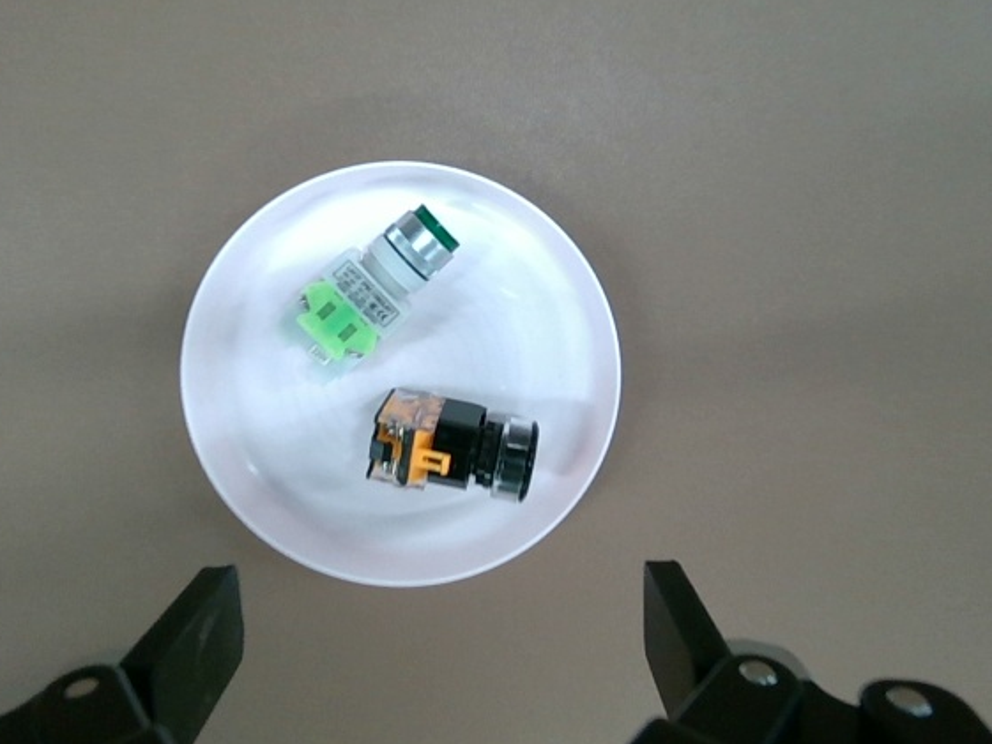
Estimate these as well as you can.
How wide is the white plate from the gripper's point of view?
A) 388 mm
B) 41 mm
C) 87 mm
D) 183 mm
D
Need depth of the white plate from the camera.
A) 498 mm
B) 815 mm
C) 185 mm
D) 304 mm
D
